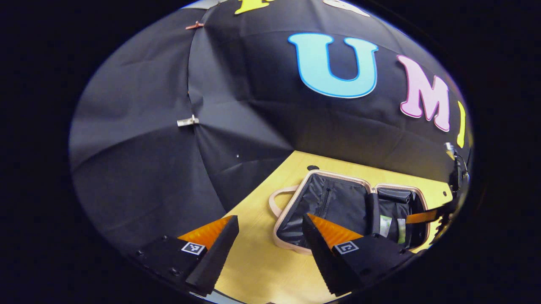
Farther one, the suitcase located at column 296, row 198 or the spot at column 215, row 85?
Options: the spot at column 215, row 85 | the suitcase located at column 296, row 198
the spot at column 215, row 85
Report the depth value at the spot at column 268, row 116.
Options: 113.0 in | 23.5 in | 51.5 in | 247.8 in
23.5 in
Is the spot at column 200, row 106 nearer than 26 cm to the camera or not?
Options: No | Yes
No
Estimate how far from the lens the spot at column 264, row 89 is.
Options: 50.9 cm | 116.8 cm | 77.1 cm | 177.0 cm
50.9 cm
